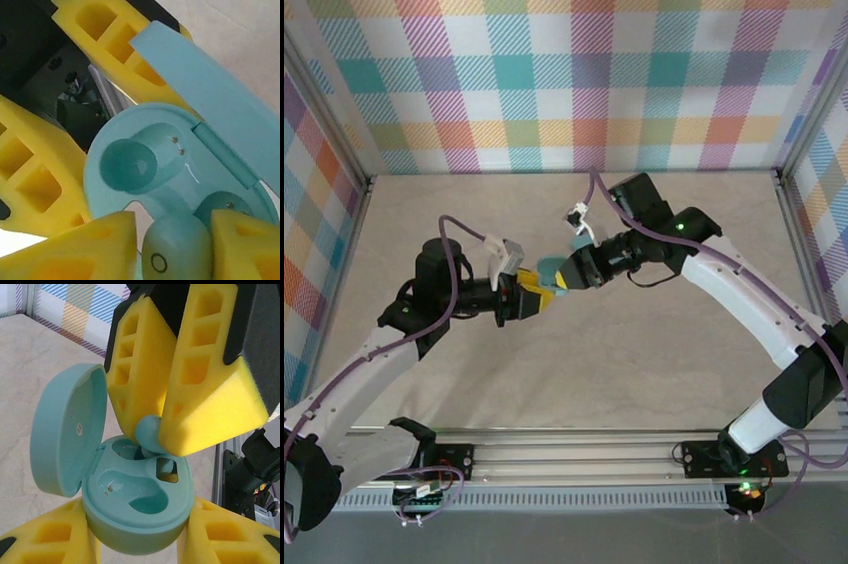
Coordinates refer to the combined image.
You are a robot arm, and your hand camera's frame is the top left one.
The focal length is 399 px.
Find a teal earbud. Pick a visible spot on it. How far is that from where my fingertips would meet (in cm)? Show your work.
Where the fingertips would meet: at (173, 231), depth: about 9.3 cm
Teal earbud: at (177, 258), depth: about 7.9 cm
Forward = object depth - fingertip depth = 7.9 - 9.3 = -1.4 cm
Right of the fingertips: about 0.1 cm
Down from the fingertips: about 0.0 cm
Total distance = sqrt(forward^2 + right^2 + down^2) = sqrt((-1.4)^2 + 0.1^2 + 0.0^2) = 1.4 cm
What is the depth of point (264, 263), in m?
0.07
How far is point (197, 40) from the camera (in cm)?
46.0
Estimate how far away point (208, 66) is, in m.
0.08
